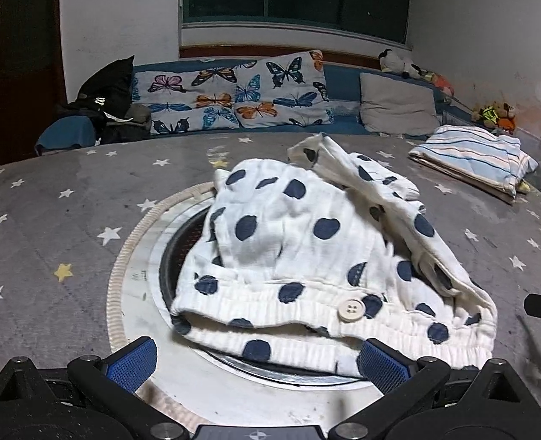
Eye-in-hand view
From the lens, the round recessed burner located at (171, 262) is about 27 centimetres away.
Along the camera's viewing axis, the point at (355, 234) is 24 centimetres out.
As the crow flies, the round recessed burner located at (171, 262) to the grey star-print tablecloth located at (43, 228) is 19 centimetres.
